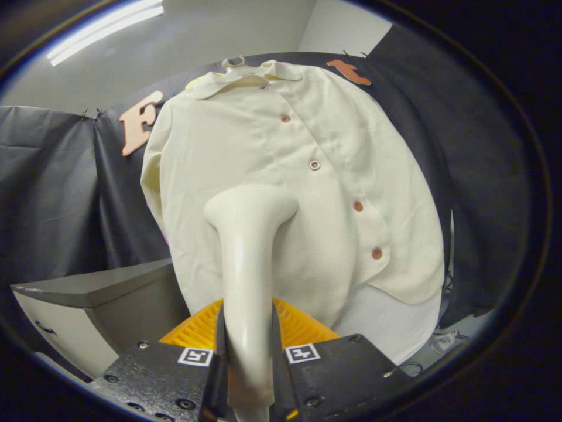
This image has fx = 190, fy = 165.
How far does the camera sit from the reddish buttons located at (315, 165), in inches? 9.7 in
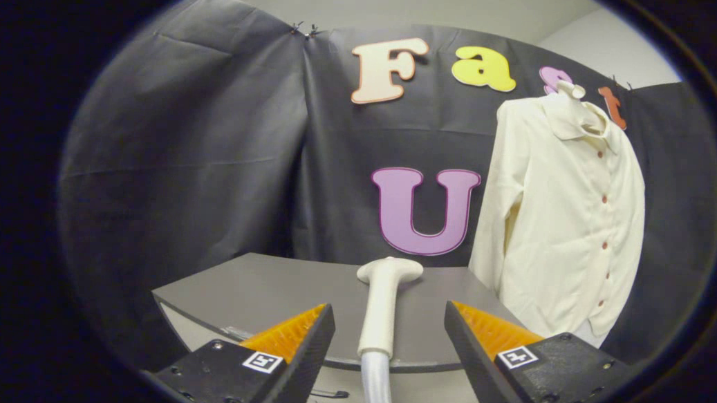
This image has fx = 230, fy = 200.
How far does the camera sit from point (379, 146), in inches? 25.7 in
